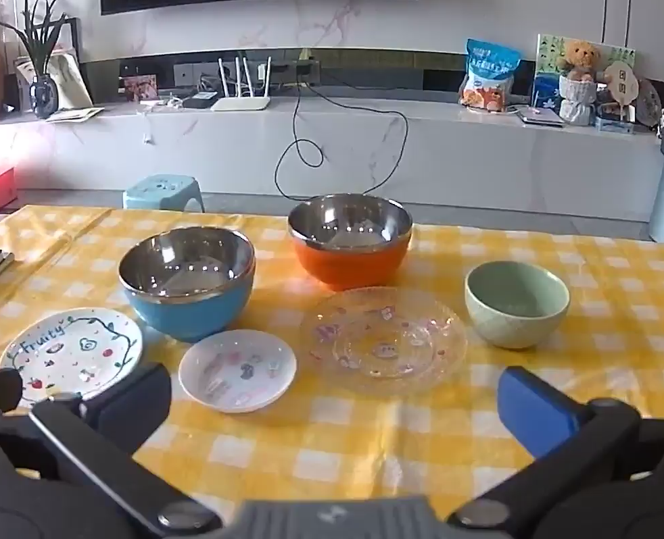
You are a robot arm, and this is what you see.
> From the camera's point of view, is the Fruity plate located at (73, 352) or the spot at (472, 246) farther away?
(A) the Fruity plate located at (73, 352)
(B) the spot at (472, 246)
(B) the spot at (472, 246)
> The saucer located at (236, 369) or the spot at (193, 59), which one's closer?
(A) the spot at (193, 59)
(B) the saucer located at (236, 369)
(B) the saucer located at (236, 369)
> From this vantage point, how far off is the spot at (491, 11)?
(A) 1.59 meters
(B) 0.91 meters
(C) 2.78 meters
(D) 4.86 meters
(A) 1.59 meters
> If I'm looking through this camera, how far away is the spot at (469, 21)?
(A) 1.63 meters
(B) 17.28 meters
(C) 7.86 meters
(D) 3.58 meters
(A) 1.63 meters
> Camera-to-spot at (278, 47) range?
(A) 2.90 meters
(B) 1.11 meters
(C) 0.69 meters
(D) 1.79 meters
(D) 1.79 meters
